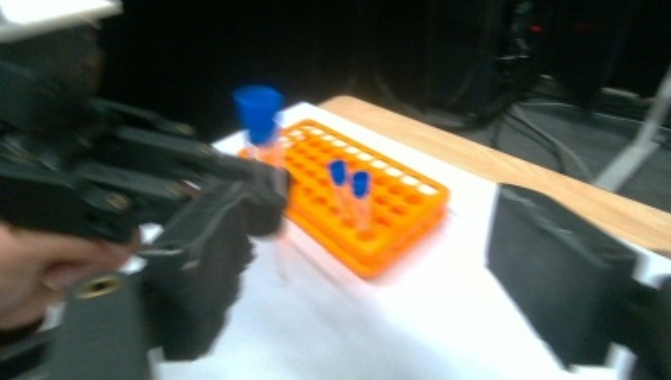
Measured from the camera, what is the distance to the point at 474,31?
136.9cm

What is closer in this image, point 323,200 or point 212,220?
point 212,220

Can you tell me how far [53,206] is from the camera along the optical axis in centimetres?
14.3

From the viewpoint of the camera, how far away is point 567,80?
65.45 inches

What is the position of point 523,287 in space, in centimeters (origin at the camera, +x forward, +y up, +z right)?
(8.4, -2.2, 4.3)

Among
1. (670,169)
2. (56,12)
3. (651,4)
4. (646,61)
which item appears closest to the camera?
(56,12)

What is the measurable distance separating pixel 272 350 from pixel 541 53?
203.2cm

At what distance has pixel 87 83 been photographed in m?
0.157

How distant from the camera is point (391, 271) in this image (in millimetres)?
357

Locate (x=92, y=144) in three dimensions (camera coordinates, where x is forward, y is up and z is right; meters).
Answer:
(0.158, 0.020, -0.107)

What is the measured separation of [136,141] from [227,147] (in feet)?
1.334

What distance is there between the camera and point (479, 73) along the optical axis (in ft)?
4.800

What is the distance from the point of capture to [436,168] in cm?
47.8

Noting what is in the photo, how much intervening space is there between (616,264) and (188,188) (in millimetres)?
146

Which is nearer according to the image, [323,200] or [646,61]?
[323,200]

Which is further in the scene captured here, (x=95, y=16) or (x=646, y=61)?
(x=646, y=61)

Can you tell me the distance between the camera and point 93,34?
0.154 meters

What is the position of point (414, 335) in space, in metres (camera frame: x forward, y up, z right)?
(0.304, -0.120, 0.066)

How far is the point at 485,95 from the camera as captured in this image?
1.544 metres

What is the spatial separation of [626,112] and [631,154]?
16.34 inches

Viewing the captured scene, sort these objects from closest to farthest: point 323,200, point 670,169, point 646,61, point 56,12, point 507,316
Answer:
point 56,12 → point 507,316 → point 323,200 → point 670,169 → point 646,61

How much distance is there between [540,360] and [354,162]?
0.838ft

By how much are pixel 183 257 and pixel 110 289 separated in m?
0.013
